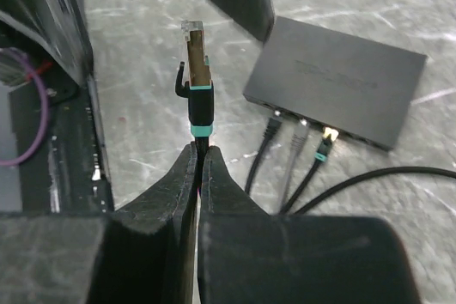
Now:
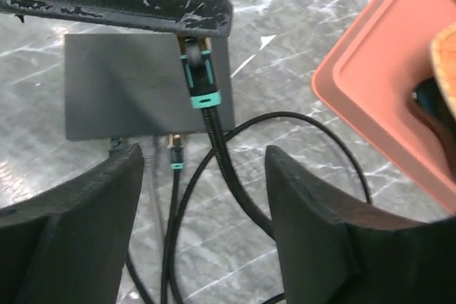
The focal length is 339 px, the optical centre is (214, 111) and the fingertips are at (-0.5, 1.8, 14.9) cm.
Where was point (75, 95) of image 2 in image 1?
[263, 65]
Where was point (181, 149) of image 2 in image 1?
[330, 144]
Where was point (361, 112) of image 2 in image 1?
out of view
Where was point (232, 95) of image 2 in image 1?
[406, 119]
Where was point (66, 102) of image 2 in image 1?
[254, 68]
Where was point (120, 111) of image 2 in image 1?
[292, 89]
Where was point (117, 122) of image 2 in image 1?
[284, 97]
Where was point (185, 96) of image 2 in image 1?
[356, 99]
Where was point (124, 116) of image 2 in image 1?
[292, 94]
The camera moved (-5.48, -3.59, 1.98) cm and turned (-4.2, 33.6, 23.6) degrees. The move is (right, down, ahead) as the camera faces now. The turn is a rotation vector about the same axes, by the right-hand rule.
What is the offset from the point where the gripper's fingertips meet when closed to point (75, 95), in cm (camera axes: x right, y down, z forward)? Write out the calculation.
Match in image 1: (263, 65)
Lens distortion: small
Corrected for the turn = (263, 65) rotated by (4.2, -33.6, -23.6) degrees = (26, 60)
Disparity in x = 26 - 75 = -49 px
Pixels from centre = 26 - 214 = -188 px
Depth = (focal length * move right - pixels from centre * move ahead) / disparity = (339 * (-5.48) - (-188) * 1.98) / (-49) = (-1857.72 - (-372.24)) / (-49) = -1485.48 / (-49) = 30.3 cm
Right of the camera = (x - centre x) * depth / focal length = (75 - 214) * 30.3 / 339 = -12.4 cm
Down from the camera = (y - centre y) * depth / focal length = (95 - 111) * 30.3 / 339 = -1.4 cm
From the fingertips = (right, down, depth) - fingertips = (-12.4, -1.4, 30.3) - (-0.5, 1.8, 14.9) = (-11.9, -3.2, 15.4) cm
If I closed now, would that point be between the fingertips? no
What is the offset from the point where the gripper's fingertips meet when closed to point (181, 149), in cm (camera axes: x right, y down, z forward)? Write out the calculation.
Match in image 1: (330, 144)
Lens distortion: small
Corrected for the turn = (330, 144) rotated by (4.2, -33.6, -23.6) degrees = (129, 112)
Disparity in x = 129 - 181 = -52 px
Pixels from centre = 129 - 214 = -85 px
Depth = (focal length * move right - pixels from centre * move ahead) / disparity = (339 * (-5.48) - (-85) * 1.98) / (-52) = (-1857.72 - (-168.3)) / (-52) = -1689.42 / (-52) = 32.5 cm
Right of the camera = (x - centre x) * depth / focal length = (181 - 214) * 32.5 / 339 = -3.2 cm
Down from the camera = (y - centre y) * depth / focal length = (149 - 111) * 32.5 / 339 = 3.6 cm
From the fingertips = (right, down, depth) - fingertips = (-3.2, 3.6, 32.5) - (-0.5, 1.8, 14.9) = (-2.7, 1.8, 17.6) cm
If I closed now, would that point be between the fingertips? no
